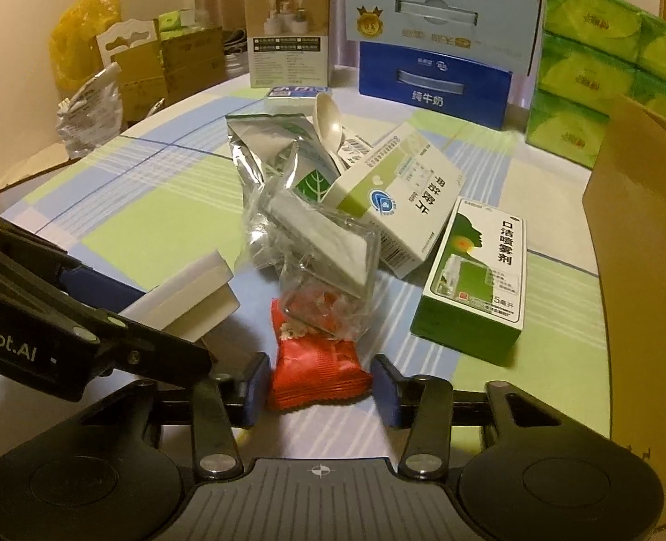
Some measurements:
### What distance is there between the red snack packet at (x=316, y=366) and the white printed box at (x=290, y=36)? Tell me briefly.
I get 524 millimeters.

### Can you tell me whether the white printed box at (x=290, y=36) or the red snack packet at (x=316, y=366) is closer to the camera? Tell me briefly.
That's the red snack packet.

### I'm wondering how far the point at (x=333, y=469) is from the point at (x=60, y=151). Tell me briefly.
They're about 1615 millimeters apart.

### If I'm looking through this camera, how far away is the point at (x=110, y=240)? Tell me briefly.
The camera is 246 millimeters from the point at (x=110, y=240).

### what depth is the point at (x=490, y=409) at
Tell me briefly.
Maybe 78 millimeters.

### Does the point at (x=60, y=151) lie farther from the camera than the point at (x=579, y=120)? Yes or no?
yes

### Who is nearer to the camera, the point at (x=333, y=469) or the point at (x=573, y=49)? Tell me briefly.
The point at (x=333, y=469) is closer.

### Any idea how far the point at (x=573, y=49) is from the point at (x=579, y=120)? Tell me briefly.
My estimate is 96 millimeters.

